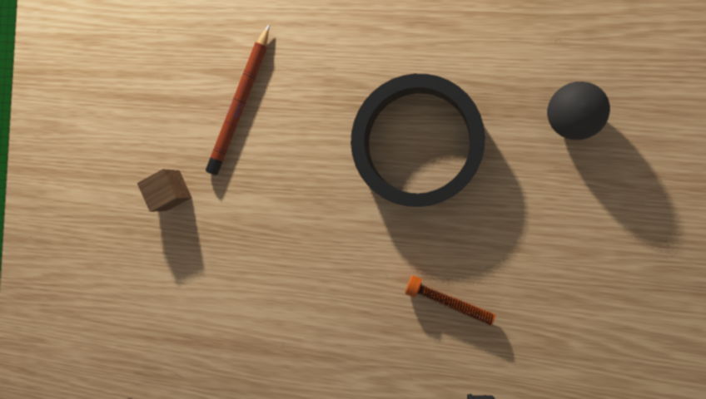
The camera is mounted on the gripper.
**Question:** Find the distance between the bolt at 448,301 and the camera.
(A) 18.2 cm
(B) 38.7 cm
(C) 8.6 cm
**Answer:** (B)

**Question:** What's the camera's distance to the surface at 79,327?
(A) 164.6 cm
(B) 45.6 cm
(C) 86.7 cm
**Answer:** (B)

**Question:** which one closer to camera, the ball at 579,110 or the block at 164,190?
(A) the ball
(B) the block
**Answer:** (A)

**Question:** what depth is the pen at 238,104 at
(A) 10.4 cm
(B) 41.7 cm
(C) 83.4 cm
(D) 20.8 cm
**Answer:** (B)

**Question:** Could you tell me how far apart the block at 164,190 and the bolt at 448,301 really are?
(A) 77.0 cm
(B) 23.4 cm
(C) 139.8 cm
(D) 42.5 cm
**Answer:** (B)

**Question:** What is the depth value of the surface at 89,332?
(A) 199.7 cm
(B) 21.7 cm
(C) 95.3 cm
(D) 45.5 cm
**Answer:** (D)

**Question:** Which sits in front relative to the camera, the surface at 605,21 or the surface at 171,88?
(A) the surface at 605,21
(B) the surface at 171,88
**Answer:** (A)

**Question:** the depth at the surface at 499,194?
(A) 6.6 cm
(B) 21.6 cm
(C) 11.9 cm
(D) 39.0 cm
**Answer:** (D)

